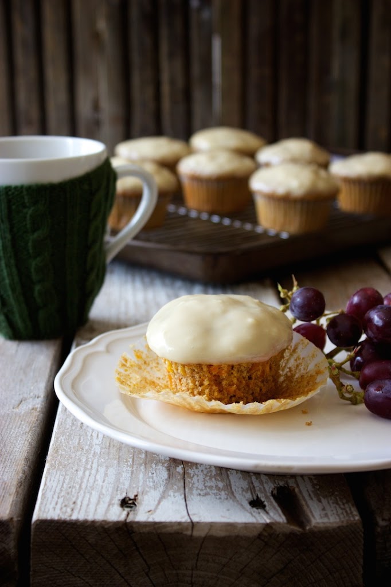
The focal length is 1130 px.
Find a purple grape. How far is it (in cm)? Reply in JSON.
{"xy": [363, 301], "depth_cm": 60.0}
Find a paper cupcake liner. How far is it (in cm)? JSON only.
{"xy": [286, 390], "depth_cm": 56.9}
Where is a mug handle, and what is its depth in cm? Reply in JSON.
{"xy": [139, 213], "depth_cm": 75.6}
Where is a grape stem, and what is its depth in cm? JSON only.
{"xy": [332, 363], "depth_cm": 57.0}
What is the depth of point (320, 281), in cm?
83.1
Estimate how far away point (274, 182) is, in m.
0.96
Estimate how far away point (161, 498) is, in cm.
50.4
